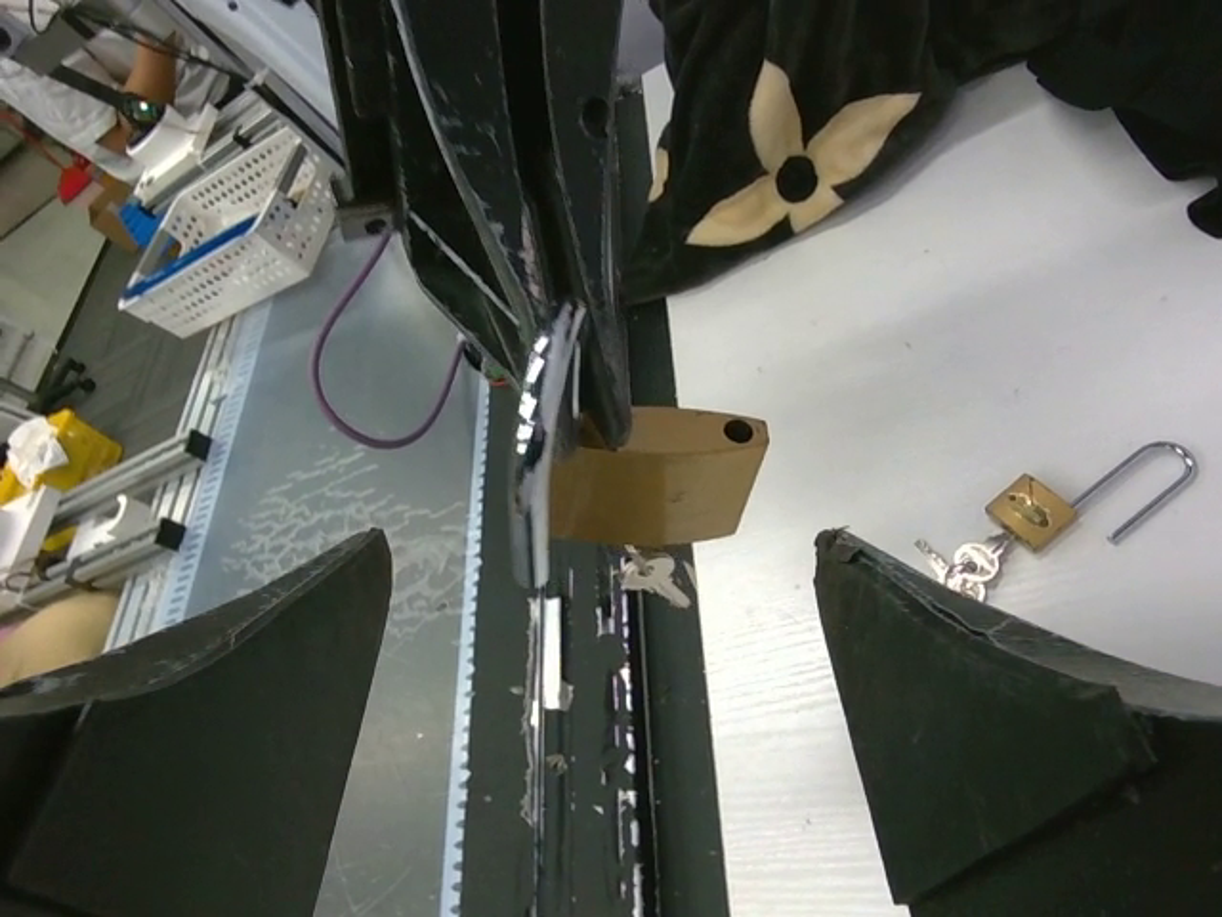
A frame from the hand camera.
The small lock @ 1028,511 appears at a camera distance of 34.7 cm.
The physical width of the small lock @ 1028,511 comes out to 3.0 cm.
